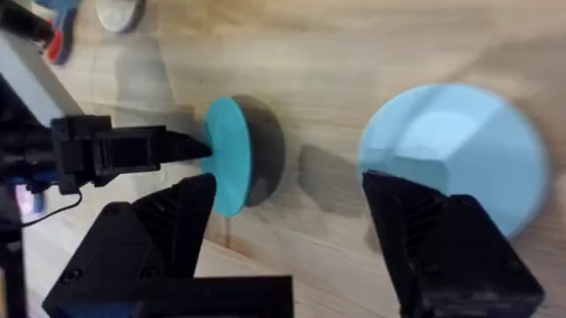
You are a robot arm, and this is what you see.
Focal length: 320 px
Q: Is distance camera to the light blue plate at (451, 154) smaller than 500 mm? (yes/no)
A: yes
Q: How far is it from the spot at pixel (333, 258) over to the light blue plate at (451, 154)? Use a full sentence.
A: The spot at pixel (333, 258) and the light blue plate at (451, 154) are 131 mm apart.
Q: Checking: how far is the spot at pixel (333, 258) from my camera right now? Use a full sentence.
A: Relative to the camera, the spot at pixel (333, 258) sits at a depth of 281 mm.
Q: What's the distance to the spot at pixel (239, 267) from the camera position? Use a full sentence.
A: The distance from the camera to the spot at pixel (239, 267) is 346 mm.
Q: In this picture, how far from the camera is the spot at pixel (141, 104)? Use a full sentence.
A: The distance between the lens and the spot at pixel (141, 104) is 418 mm.
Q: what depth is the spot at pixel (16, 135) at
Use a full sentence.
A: In this image, the depth of the spot at pixel (16, 135) is roughly 282 mm.
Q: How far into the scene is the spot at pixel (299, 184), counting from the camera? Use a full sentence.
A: Seen from the camera, the spot at pixel (299, 184) lies at a depth of 295 mm.
